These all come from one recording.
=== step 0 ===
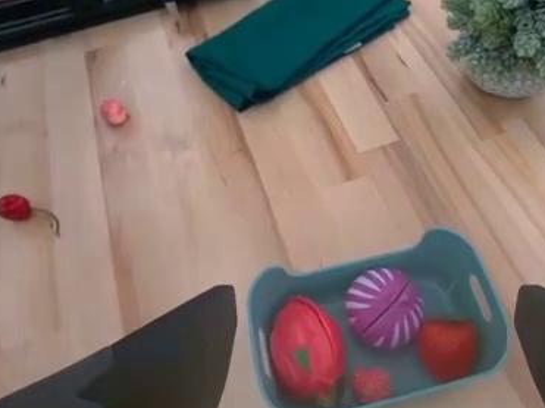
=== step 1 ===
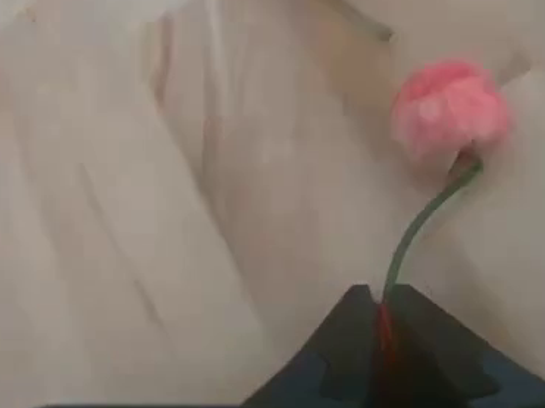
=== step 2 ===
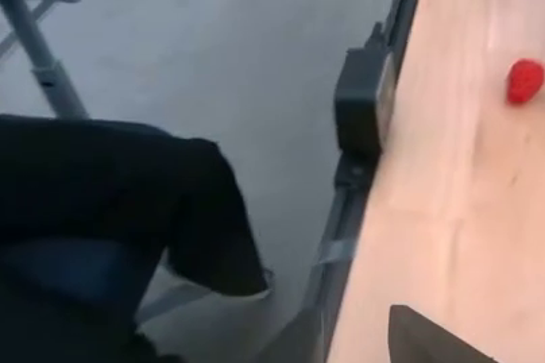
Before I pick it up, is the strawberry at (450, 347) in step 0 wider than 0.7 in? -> Yes
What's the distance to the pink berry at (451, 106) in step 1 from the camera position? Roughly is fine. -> 4 in
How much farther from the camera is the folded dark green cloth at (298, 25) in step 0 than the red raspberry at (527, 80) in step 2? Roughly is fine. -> 10 in
